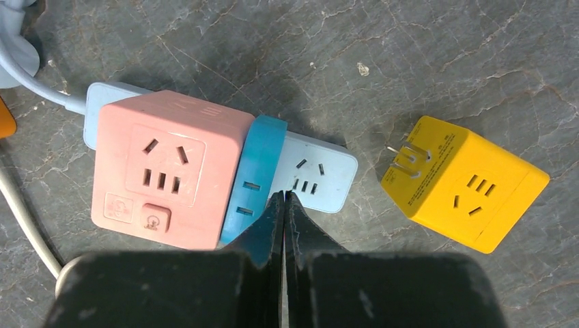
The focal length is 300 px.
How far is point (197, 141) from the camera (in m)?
0.120
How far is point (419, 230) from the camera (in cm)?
23.9
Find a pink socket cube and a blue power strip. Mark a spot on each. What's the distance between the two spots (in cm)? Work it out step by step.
Pink socket cube: at (171, 137), depth ≈ 12.0 cm
Blue power strip: at (266, 134), depth ≈ 13.0 cm
Difference in the image plane ≈ 3.8 cm
Depth difference = 13.0 - 12.0 = 1.0 cm
Straight-line distance = √(difference in the image plane² + depth difference²) = √(3.8² + 1.0²) = 3.9 cm
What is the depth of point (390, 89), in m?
0.204
